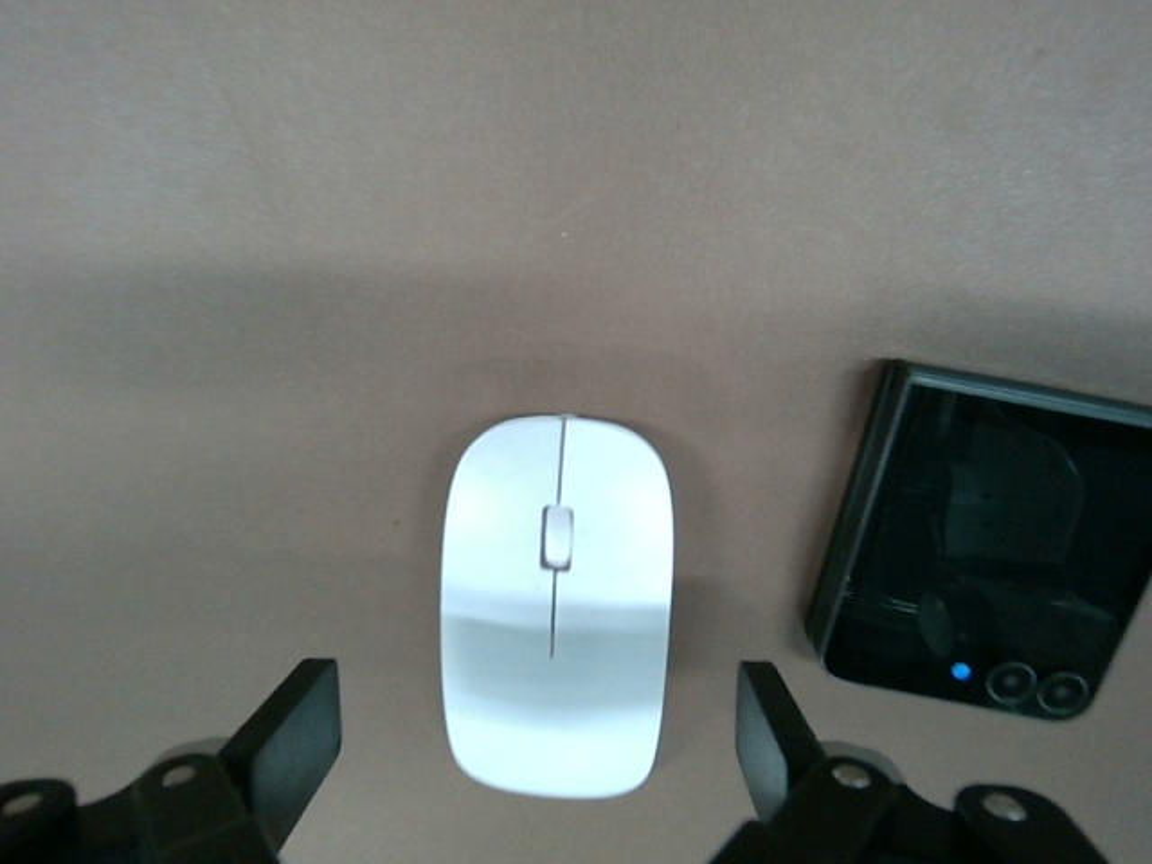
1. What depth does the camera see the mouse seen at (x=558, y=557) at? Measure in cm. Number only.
16.0
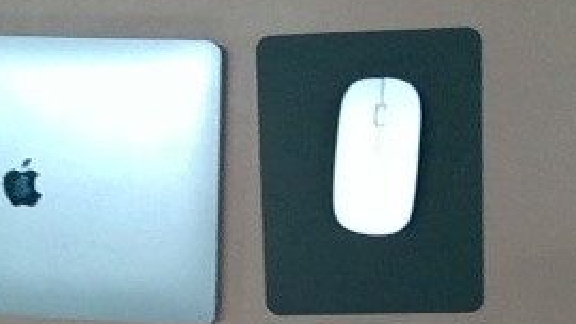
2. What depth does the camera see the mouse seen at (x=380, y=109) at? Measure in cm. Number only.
59.1
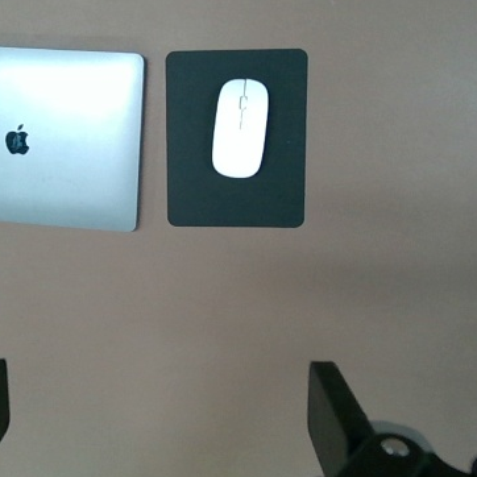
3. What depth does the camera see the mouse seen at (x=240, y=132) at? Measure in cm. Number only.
58.8
